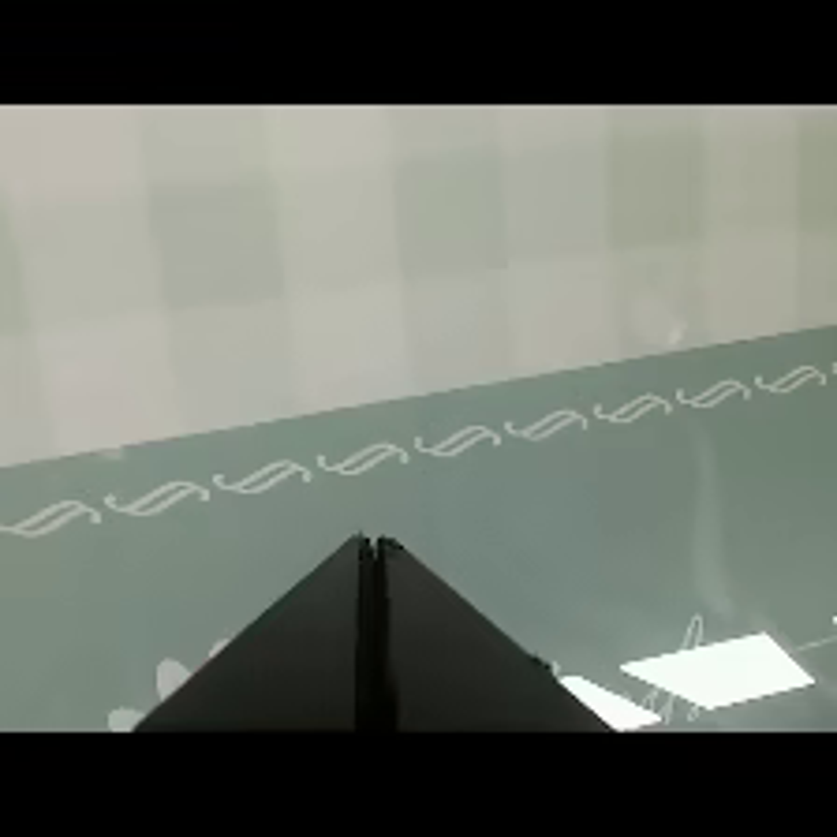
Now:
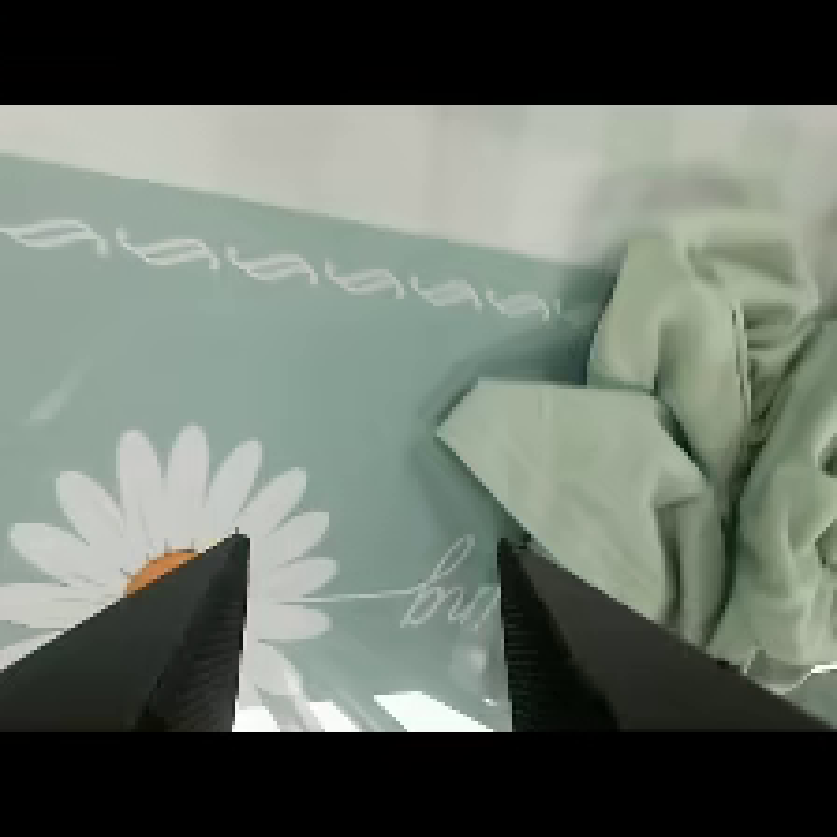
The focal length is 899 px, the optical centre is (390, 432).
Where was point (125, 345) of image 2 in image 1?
[144, 589]
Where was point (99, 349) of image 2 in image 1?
[121, 599]
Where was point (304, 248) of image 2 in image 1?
[292, 452]
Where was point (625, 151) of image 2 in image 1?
[639, 229]
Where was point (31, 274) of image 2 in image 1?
[45, 556]
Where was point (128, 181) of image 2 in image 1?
[107, 451]
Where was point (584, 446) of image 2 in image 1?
[671, 541]
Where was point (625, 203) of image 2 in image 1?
[654, 282]
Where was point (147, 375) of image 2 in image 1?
[171, 608]
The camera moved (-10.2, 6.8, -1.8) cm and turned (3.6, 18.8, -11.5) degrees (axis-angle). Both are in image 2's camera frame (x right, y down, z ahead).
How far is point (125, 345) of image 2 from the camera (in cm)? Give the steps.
Same point in image 1: (144, 589)
Lens distortion: small
Corrected for the turn = (144, 589) rotated by (-3.6, -18.8, 11.5) degrees = (-263, 585)
Shift in x = -263 - 125 = -388 px
Pixels from centre = -263 - 390 = -653 px
Depth = (focal length * move right - pixels from centre * move ahead) / shift = (899 * (-10.2) - (-653) * (-1.8)) / (-388) = (-9169.8 - 1175.4) / (-388) = -10345.2 / (-388) = 26.7 cm
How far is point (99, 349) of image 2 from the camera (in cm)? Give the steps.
Same point in image 1: (121, 599)
Lens distortion: small
Corrected for the turn = (121, 599) rotated by (-3.6, -18.8, 11.5) degrees = (-298, 593)
Shift in x = -298 - 99 = -397 px
Pixels from centre = -298 - 390 = -688 px
Depth = (focal length * move right - pixels from centre * move ahead) / shift = (899 * (-10.2) - (-688) * (-1.8)) / (-397) = (-9169.8 - 1238.4) / (-397) = -10408.2 / (-397) = 26.2 cm
